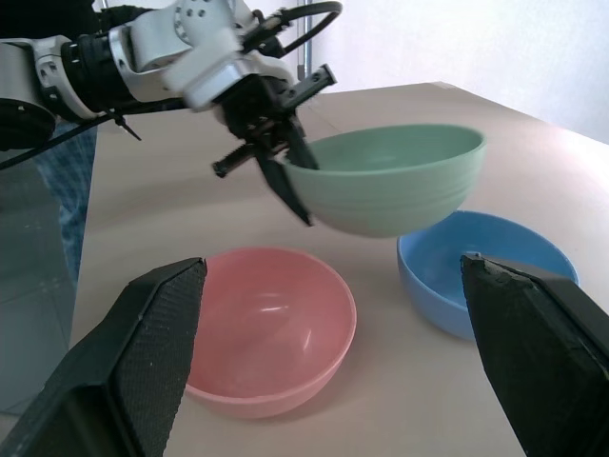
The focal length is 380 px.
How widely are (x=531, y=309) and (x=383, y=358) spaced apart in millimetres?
222

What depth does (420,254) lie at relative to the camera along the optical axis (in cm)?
33.6

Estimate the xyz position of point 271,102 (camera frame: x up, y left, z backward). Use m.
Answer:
(0.083, 0.018, -0.246)

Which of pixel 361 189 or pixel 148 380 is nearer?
pixel 148 380

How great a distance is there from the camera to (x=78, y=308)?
1.029 feet

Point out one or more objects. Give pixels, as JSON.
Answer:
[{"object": "blue bowl", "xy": [438, 264]}]

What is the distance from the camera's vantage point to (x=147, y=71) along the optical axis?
28.1 cm

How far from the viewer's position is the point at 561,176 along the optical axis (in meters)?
0.53

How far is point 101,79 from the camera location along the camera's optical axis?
0.29m

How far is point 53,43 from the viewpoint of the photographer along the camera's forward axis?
0.934 ft

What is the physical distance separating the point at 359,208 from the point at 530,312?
0.510ft

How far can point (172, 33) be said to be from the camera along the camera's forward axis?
0.857 feet

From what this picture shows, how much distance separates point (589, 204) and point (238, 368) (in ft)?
1.57

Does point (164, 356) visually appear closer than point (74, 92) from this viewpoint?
Yes

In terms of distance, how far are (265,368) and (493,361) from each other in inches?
8.32

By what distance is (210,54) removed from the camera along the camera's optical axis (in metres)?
0.23

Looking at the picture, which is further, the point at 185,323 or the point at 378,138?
the point at 378,138

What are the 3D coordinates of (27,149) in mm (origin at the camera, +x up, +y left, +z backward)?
(67, 229, -311)
